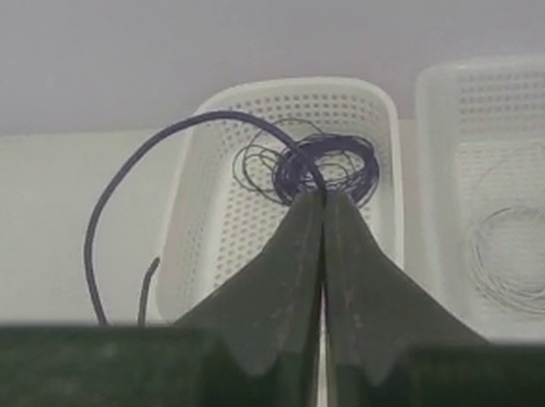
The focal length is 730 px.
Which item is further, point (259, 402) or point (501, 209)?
point (501, 209)

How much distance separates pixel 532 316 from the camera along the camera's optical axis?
69.9 centimetres

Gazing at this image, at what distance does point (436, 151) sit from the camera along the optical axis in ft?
2.575

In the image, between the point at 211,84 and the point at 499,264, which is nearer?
the point at 499,264

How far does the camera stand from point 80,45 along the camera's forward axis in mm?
880

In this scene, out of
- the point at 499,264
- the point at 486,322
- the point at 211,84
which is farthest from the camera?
the point at 211,84

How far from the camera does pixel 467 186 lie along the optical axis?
0.815 m

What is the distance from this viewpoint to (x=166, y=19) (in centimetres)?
83.4

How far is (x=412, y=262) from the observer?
2.478 feet

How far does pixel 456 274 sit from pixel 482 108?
0.731 ft

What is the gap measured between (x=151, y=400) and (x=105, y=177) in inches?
36.50

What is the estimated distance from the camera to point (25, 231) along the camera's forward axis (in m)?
0.898

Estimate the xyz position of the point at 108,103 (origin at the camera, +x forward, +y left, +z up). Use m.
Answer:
(0.951, 0.212, 0.132)

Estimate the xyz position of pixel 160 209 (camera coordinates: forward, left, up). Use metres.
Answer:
(0.884, 0.132, -0.005)

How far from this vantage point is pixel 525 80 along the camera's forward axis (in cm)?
80.6

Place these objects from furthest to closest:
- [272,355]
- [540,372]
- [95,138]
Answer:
[95,138]
[272,355]
[540,372]

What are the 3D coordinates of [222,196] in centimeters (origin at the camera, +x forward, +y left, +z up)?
(86.8, 5.8, 1.0)

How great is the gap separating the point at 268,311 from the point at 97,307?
745 millimetres

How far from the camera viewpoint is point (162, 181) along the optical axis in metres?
0.914

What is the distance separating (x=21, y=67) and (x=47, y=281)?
276 millimetres

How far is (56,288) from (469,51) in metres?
0.539

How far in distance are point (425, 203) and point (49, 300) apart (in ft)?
1.392

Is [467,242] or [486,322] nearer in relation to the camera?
[486,322]
